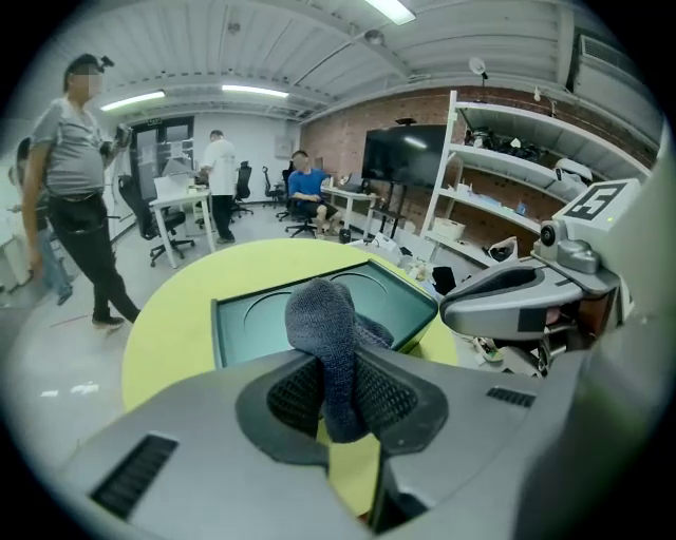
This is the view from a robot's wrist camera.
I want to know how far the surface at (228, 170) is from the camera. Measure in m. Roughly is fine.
Roughly 1.59 m.

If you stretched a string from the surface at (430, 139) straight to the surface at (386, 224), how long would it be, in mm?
It's about 1427 mm.

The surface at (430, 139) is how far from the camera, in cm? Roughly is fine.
Approximately 136 cm.

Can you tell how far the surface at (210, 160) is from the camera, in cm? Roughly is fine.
About 138 cm.

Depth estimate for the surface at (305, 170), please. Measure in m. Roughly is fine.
Roughly 1.94 m from the viewpoint.

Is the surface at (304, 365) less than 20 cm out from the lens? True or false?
True

